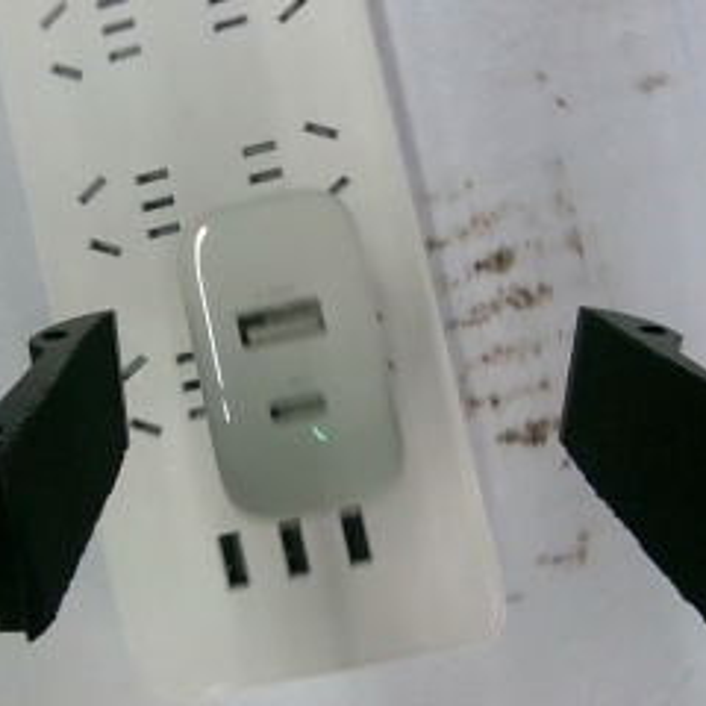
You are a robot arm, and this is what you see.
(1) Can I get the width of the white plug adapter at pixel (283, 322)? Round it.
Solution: 4 cm
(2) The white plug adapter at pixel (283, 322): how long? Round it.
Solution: 7 cm
